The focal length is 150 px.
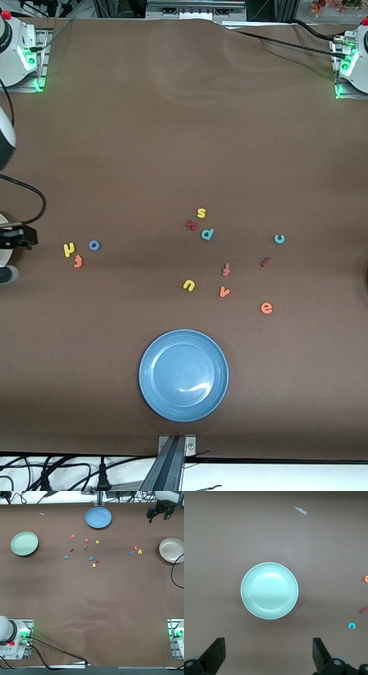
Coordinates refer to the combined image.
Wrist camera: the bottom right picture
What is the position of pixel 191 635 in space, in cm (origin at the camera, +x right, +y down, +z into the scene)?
(-31.8, 19.8, 55.7)

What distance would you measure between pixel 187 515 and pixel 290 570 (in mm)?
409

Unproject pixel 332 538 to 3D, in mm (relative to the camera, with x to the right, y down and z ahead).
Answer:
(196, -156, 511)

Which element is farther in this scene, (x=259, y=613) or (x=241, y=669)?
(x=241, y=669)

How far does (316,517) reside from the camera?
1.665 ft

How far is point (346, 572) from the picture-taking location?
51.8 cm

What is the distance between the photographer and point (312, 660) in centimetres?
54.7

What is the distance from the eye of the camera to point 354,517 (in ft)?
1.649

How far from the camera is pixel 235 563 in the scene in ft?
1.738

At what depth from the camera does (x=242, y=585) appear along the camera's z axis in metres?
0.507

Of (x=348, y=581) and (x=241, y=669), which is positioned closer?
(x=348, y=581)

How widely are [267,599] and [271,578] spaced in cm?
7.6

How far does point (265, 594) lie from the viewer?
1.732ft

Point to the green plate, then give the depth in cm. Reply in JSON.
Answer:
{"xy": [269, 590], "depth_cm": 52.6}

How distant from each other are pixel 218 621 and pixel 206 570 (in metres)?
0.191

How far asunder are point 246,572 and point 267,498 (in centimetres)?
26.2

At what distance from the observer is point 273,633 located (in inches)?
21.44
